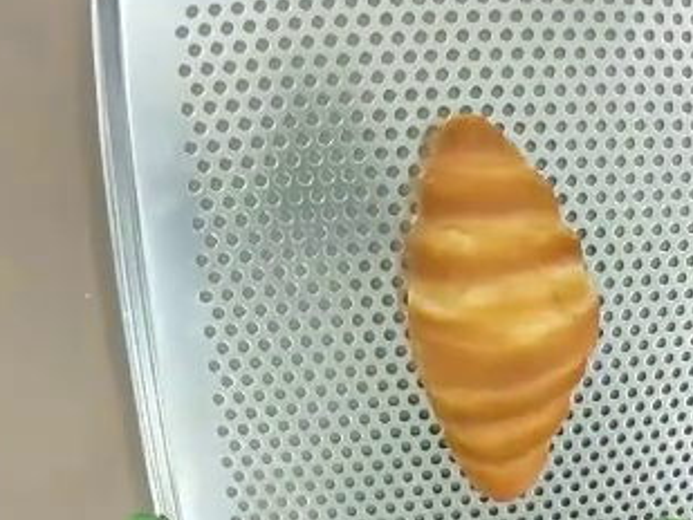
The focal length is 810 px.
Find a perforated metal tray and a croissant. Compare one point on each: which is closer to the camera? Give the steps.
Perforated metal tray: at (685, 77), depth: about 29.9 cm
Croissant: at (501, 285), depth: about 26.7 cm
Compare the depths: 26.7 < 29.9
Closer to the camera: croissant
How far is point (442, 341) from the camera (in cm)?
27.5
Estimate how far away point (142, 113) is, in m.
0.278
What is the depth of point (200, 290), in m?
0.299
